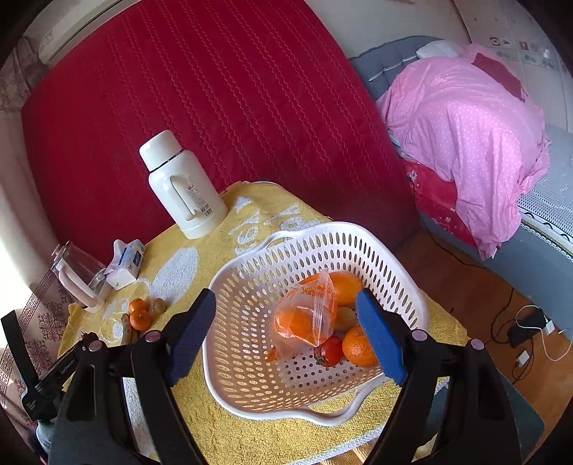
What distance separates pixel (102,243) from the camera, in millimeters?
775

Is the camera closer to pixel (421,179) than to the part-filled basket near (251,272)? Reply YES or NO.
NO

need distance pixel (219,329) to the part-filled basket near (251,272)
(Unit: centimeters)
7.3

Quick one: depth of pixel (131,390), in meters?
0.208

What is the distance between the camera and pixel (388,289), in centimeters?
16.6

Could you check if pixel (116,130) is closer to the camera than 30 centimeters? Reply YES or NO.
NO

